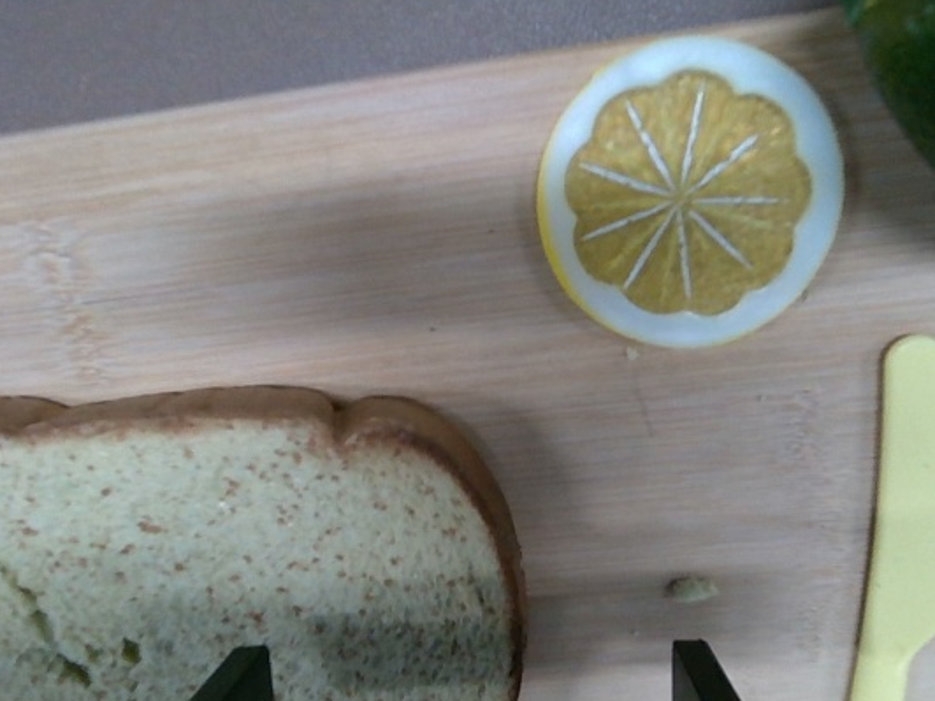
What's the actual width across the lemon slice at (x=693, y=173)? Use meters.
0.058 m.
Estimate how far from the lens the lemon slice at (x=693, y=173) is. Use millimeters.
129 mm.
